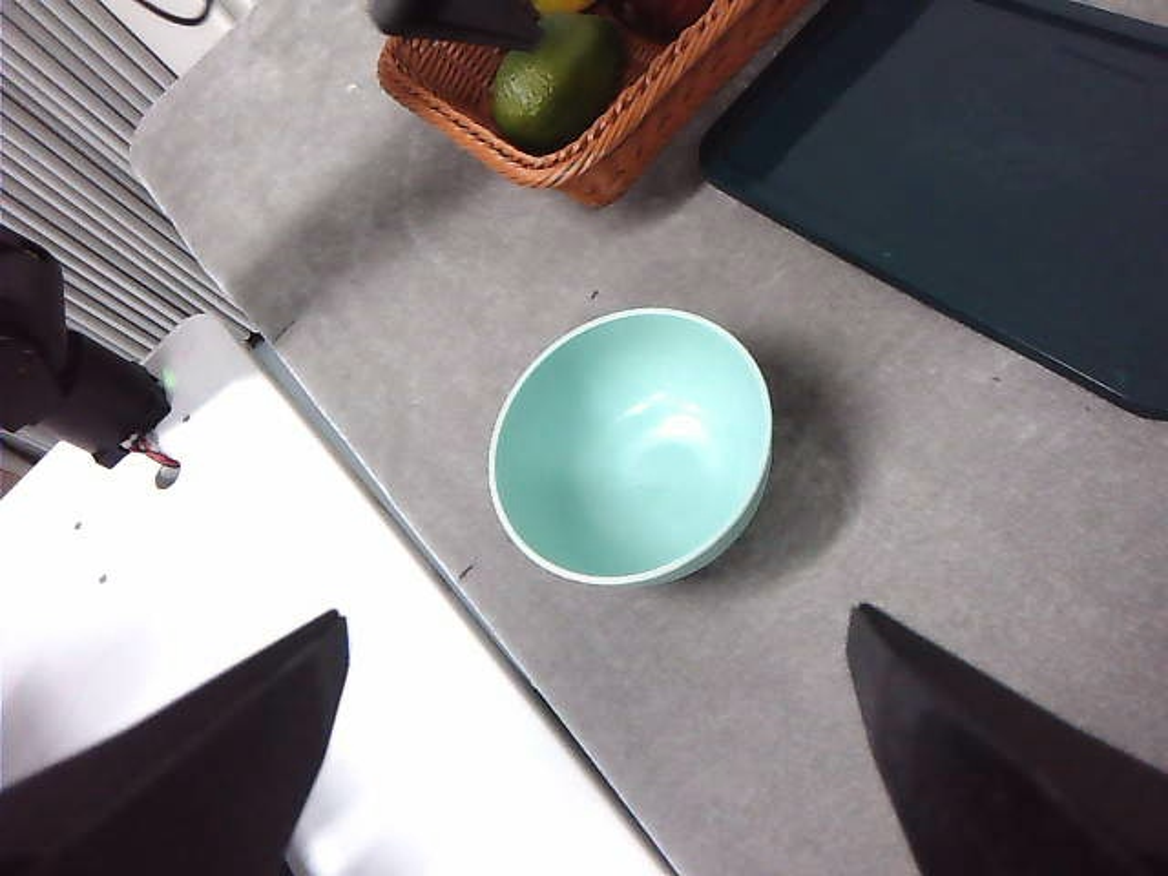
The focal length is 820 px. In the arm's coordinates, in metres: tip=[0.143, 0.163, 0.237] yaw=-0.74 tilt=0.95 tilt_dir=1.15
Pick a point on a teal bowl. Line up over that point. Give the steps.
Teal bowl: pixel (636, 442)
Spot straight below the gripper: (838, 789)
Offset right in the image ≈ -0.068 m
Offset up in the image ≈ 0.148 m
Image right, in the arm's axes = (cos(yaw), sin(yaw)) = (cos(-0.74), sin(-0.74)) = (0.738, -0.674)
Image up, in the arm's axes = (-sin(yaw), cos(yaw)) = (0.674, 0.738)
Move = offset right · image right + offset up · image up = -0.068 · (0.738, -0.674) + 0.148 · (0.674, 0.738) = (0.050, 0.155) m
Target = tip + move = (0.143, 0.163) + (0.050, 0.155) = (0.193, 0.318) m
Length of the move = √(0.050² + 0.155²) = 0.163 m
Already lined up (within 0.02 m)? 0.163 ≥ 0.02, so no
